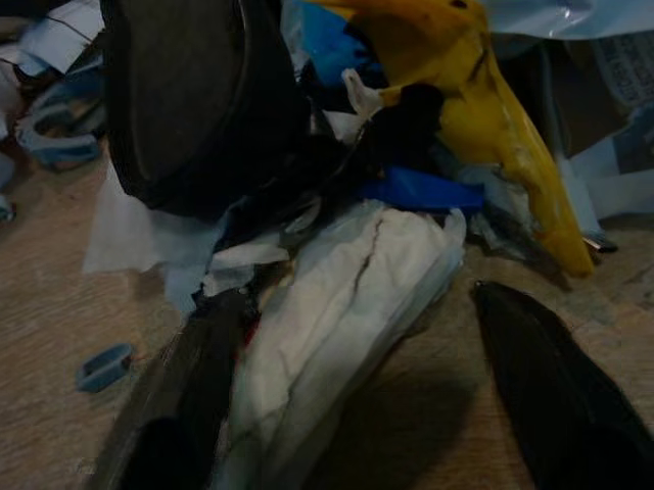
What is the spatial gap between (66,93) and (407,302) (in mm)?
279

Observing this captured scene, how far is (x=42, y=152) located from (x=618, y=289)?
0.915 feet

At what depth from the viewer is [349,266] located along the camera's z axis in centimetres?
10.4

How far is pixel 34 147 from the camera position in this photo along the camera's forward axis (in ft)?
0.77

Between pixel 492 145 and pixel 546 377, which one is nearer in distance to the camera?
pixel 546 377

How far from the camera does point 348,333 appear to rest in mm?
95

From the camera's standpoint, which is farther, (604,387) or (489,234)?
(489,234)

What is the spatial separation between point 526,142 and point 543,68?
0.02m

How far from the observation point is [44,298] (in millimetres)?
164

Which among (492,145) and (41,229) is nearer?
(492,145)

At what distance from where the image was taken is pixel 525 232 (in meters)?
0.12

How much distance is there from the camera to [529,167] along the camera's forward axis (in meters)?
0.11

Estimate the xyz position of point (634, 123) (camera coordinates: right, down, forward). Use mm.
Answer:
(84, -32, 113)

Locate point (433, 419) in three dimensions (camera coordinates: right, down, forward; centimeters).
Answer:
(2.5, 4.2, 9.7)

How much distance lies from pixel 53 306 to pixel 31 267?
0.04m

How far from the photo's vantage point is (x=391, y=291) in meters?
0.10

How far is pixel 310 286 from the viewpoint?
102 millimetres
